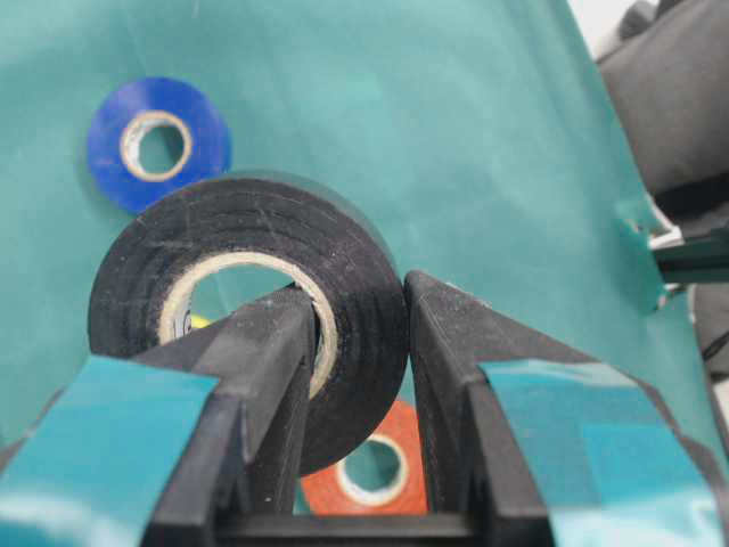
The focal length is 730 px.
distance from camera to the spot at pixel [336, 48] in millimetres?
415 mm

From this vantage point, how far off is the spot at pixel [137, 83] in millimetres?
400 mm

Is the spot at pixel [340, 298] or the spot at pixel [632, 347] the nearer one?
the spot at pixel [340, 298]

